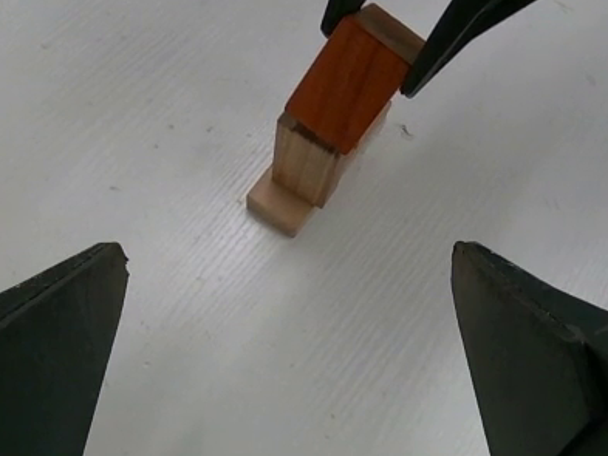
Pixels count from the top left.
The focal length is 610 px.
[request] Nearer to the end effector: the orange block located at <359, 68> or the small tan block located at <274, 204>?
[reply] The orange block
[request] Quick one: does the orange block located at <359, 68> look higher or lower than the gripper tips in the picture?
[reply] Higher
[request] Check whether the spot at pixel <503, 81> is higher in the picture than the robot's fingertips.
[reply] Yes
